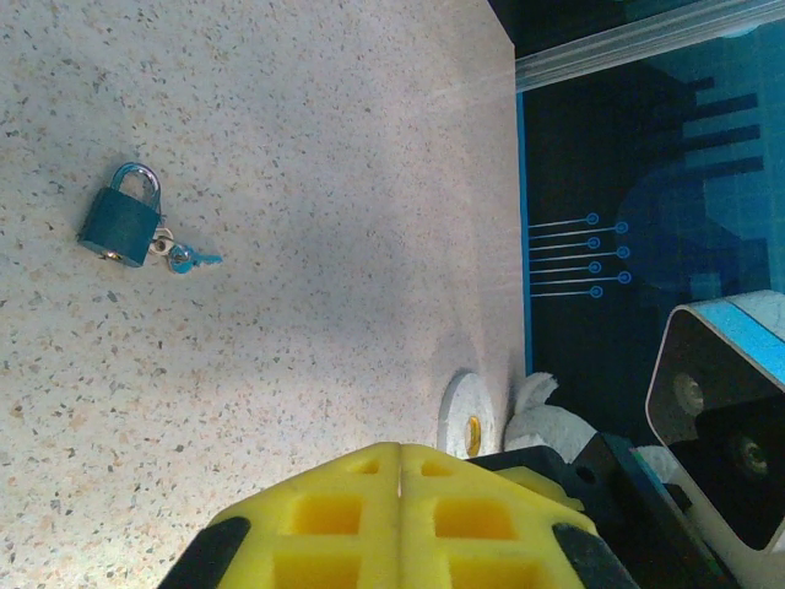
**Drawing a vertical divider line midway between the blue padlock at (118, 230) and the white disc at (467, 426), which side of it is the blue padlock at (118, 230) on, left or right?**
left

**If tape were laid horizontally from the left edge of the picture, which would it reach using less tape, the white disc at (467, 426) or the blue padlock at (118, 230)?**
the blue padlock

**A laser rangefinder at the camera fires one pulse that strikes both the white disc at (467, 426) and the blue padlock at (118, 230). Does the reflection off the white disc at (467, 426) come back earlier?**
no

**If a photographer sorted just the white disc at (467, 426) and the blue padlock at (118, 230) into near and far layers, would the blue padlock at (118, 230) go in the background or the foreground?**
the foreground

